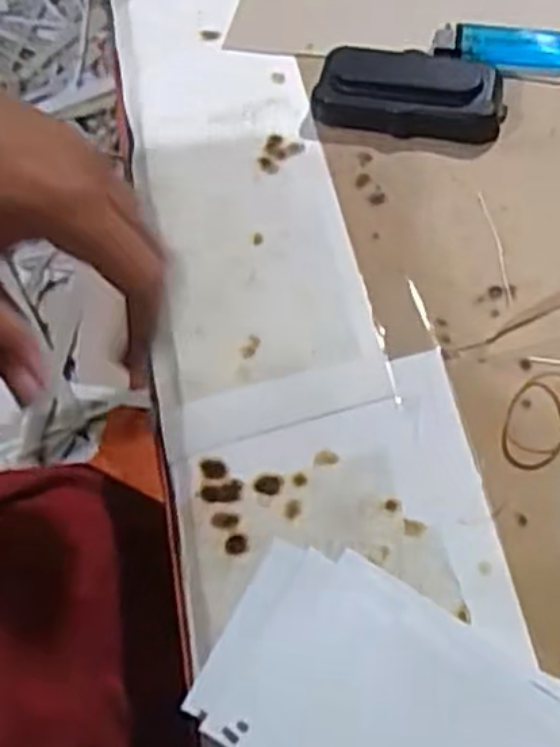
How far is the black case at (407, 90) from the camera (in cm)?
51.5
